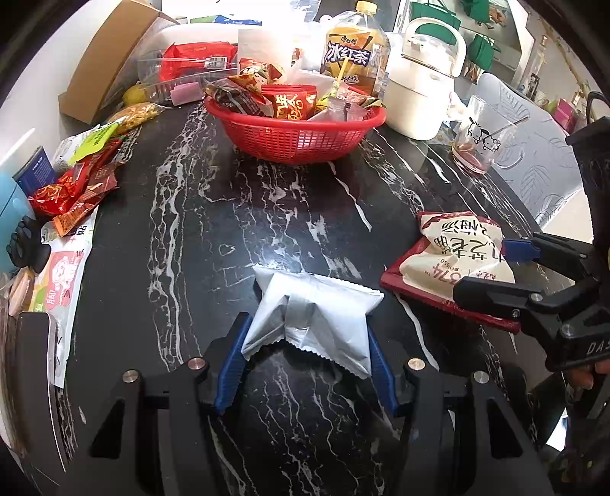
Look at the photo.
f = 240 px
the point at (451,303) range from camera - 11.3 cm.
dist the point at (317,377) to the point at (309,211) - 11.8 cm.
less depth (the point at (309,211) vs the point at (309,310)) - The point at (309,310).
